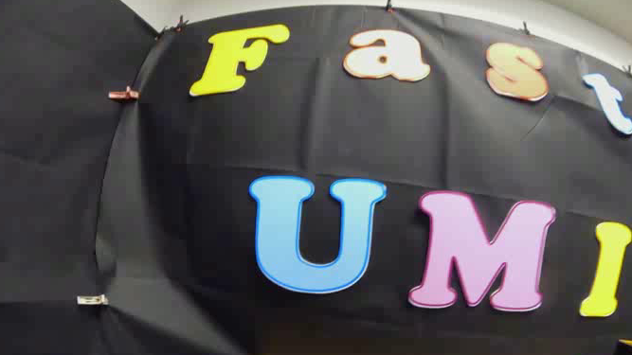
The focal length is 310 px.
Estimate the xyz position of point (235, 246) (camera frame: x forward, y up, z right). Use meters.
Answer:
(0.712, -0.188, -0.201)

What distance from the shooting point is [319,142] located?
70.1cm

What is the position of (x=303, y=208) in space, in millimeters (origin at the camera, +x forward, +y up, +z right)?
(682, -80, -28)

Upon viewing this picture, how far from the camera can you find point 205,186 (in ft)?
2.482

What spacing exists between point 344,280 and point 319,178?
0.266 metres

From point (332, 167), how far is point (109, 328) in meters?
0.774

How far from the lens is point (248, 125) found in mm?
756

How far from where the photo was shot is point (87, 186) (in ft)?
2.297

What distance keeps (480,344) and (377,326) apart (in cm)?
27.2

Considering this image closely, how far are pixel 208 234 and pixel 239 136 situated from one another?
0.294 metres

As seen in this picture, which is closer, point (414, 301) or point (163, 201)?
point (414, 301)

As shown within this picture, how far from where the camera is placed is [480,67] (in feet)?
2.300

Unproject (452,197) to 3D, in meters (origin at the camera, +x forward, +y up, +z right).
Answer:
(0.622, -0.038, 0.300)

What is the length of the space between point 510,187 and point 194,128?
82.5cm

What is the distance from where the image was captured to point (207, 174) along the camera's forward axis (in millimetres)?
760

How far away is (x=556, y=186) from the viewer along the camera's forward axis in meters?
0.579

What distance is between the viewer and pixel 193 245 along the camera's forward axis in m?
0.745

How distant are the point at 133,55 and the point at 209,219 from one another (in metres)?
0.789

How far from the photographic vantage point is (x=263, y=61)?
79.7 cm
